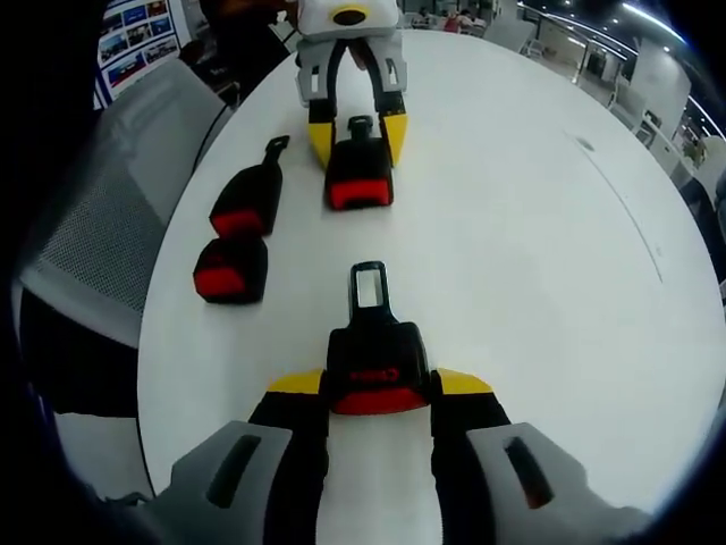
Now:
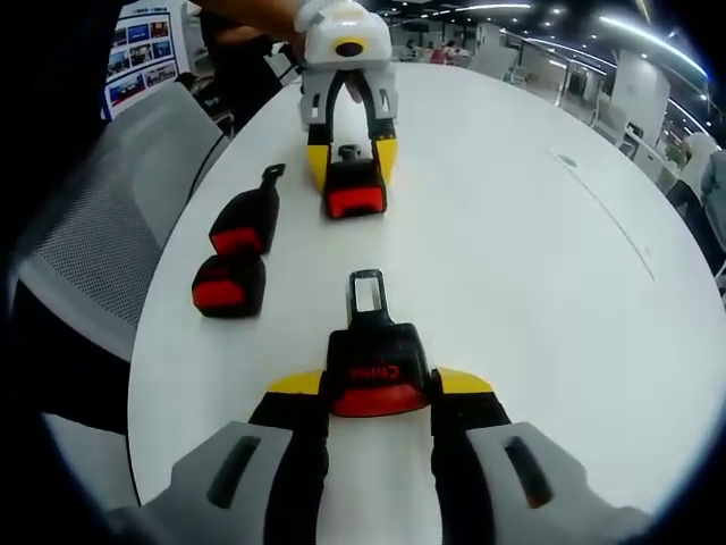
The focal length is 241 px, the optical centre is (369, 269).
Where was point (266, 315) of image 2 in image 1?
[267, 302]
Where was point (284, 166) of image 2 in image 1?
[288, 138]
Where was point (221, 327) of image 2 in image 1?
[225, 315]
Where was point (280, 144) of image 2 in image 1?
[285, 114]
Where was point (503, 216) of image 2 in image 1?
[515, 202]
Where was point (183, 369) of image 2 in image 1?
[188, 357]
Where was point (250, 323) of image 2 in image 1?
[253, 310]
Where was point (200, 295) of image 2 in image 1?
[201, 283]
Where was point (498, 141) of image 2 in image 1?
[514, 119]
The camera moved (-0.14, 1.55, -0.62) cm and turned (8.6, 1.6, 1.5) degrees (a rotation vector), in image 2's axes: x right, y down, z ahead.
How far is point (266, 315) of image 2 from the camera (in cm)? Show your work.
Match in image 1: (267, 302)
Lens distortion: too large to triangulate
Estimated depth: about 15.0 cm
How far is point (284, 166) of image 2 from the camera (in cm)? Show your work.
Match in image 1: (288, 138)
Lens distortion: too large to triangulate
Estimated depth: about 26.7 cm
